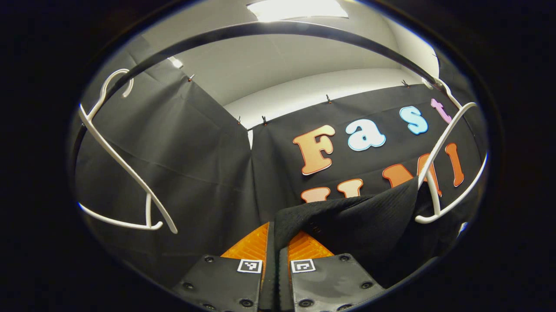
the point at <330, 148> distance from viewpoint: 0.769 m
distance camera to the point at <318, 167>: 0.765 m
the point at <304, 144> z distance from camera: 0.873 m
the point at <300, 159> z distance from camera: 0.844 m
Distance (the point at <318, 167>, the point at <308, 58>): 1.411 m
